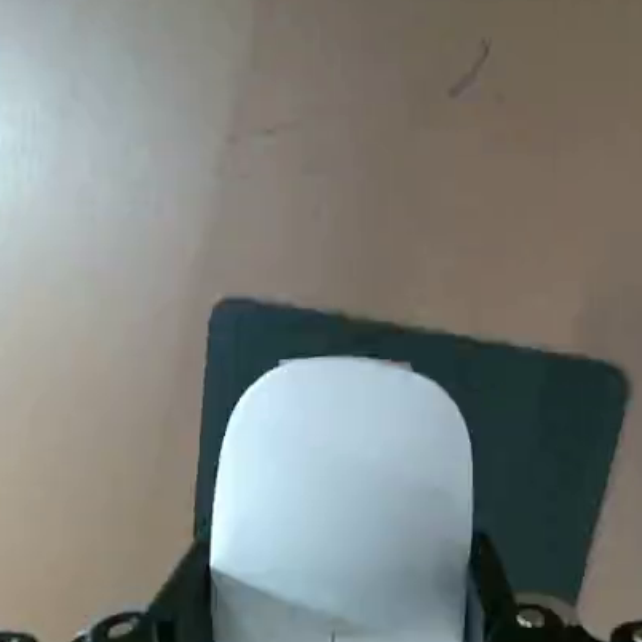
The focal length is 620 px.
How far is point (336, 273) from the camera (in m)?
0.235
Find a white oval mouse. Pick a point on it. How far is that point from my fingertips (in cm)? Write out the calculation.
Where the fingertips would meet: pixel (346, 553), depth: about 15.6 cm
White oval mouse: pixel (340, 513), depth: about 12.6 cm
Ahead = object depth - fingertip depth = 12.6 - 15.6 = -3.0 cm
Right of the fingertips: about 0.0 cm
Down from the fingertips: about -1.9 cm
Straight-line distance = sqrt(ahead^2 + right^2 + down^2) = sqrt((-3.0)^2 + 0.0^2 + (-1.9)^2) = 3.6 cm
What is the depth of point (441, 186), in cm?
22.1
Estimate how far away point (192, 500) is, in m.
0.268
